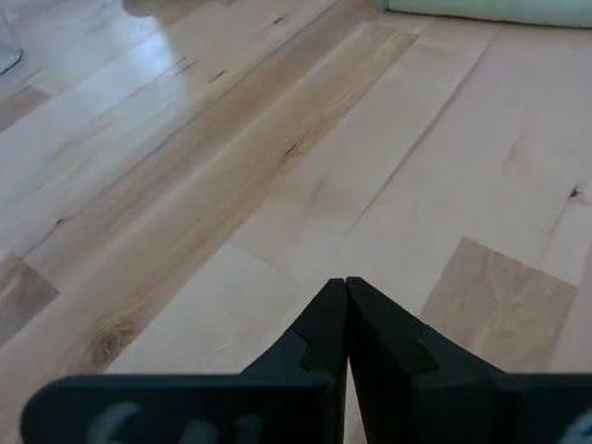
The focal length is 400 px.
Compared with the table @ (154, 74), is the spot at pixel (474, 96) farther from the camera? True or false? false
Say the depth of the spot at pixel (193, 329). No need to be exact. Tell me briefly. 15 centimetres, roughly.
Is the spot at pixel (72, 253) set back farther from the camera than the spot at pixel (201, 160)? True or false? false
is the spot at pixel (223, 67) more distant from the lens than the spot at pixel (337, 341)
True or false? true
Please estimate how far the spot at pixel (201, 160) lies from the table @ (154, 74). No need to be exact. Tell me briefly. Roughly 10 centimetres in a straight line.
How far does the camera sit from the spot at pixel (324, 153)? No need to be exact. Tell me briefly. 21 centimetres or so.
